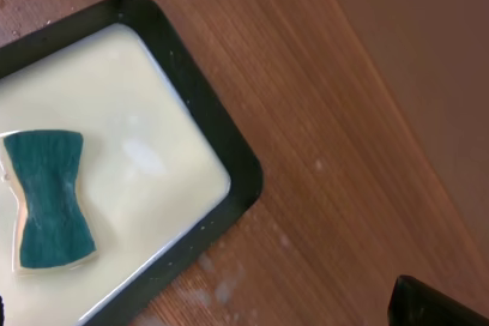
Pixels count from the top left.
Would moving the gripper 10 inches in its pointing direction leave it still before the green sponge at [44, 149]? no
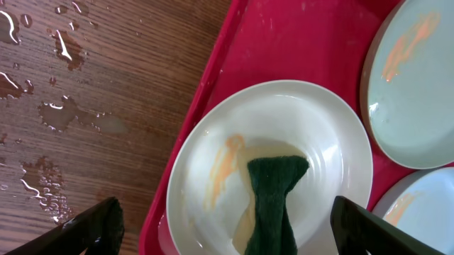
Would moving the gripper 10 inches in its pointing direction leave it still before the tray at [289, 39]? no
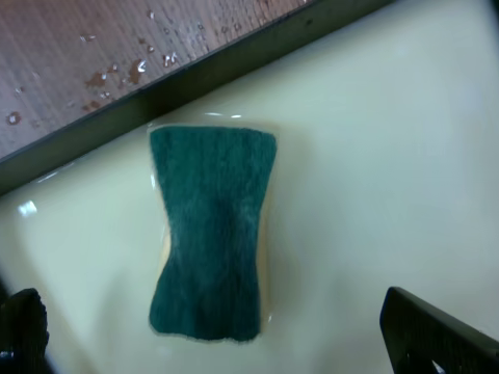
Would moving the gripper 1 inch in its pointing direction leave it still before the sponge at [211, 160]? yes
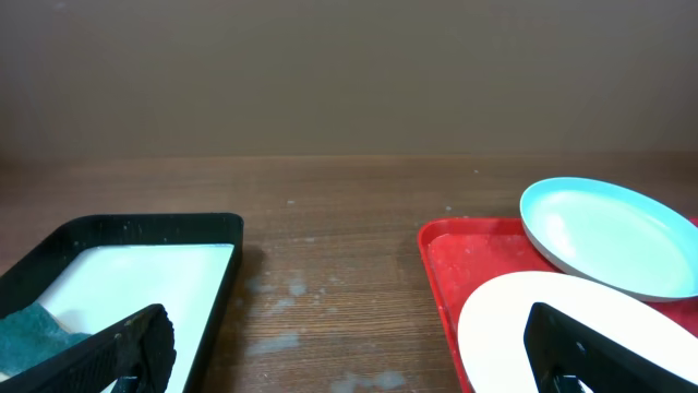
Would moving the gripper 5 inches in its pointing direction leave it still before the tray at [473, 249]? yes
